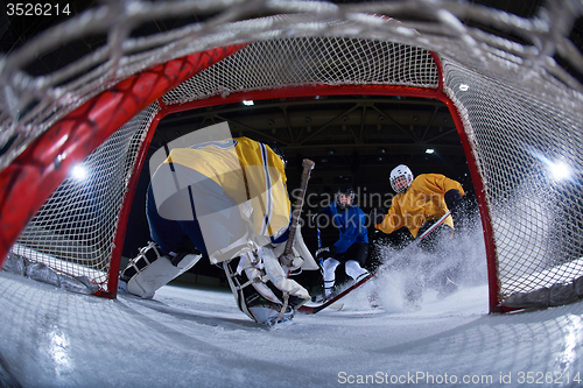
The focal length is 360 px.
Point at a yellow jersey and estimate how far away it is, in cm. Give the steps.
Pixel: (244, 177)
Endpoints: (195, 145), (289, 212)
Apparent size = sqrt((289 - 195)^2 + (212 - 145)^2) = 115 px
Physical size ≈ 68.0 cm
Depth = focal length * physical size / apparent size = 360 * 68.0 / 115 = 212.9 cm
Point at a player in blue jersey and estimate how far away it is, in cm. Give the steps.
Pixel: (345, 240)
Endpoints: (327, 297), (345, 185)
Apparent size = sqrt((345 - 327)^2 + (297 - 185)^2) = 113 px
Physical size ≈ 143.0 cm
Depth = focal length * physical size / apparent size = 360 * 143.0 / 113 = 455.6 cm
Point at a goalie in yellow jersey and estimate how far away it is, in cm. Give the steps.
Pixel: (224, 226)
Endpoints: (168, 156), (292, 315)
Apparent size = sqrt((292 - 168)^2 + (315 - 156)^2) = 202 px
Physical size ≈ 113.1 cm
Depth = focal length * physical size / apparent size = 360 * 113.1 / 202 = 201.6 cm
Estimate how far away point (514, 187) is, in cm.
219.4
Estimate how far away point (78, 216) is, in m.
2.418
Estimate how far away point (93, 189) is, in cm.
237.8
